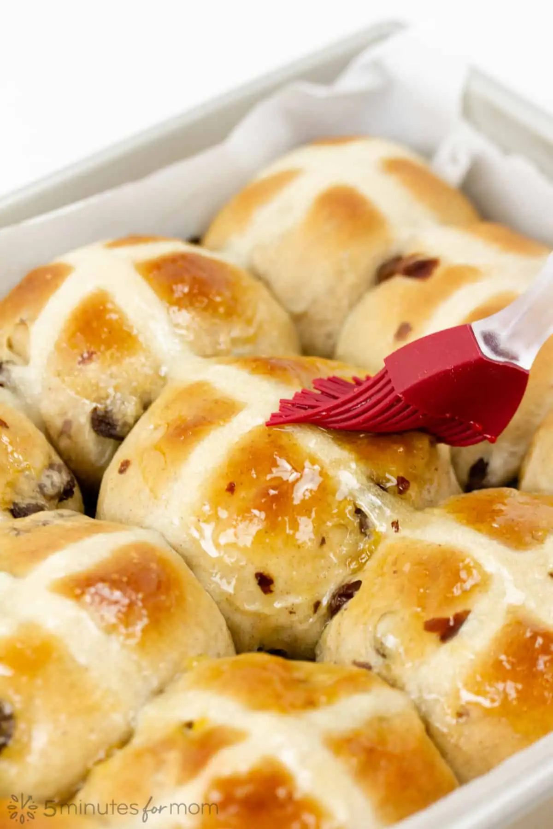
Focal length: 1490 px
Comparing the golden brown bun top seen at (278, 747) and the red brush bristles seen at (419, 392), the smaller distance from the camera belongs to the golden brown bun top.
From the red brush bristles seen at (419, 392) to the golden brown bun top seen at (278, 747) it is 8.8 centimeters.
